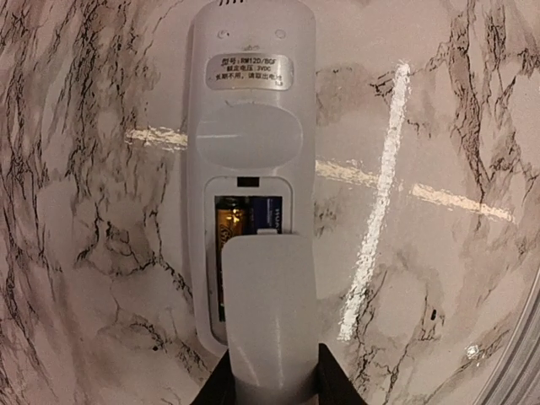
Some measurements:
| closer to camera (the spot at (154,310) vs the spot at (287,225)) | the spot at (287,225) |
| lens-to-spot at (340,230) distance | 112 millimeters |
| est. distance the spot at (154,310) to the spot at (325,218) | 86 millimeters |
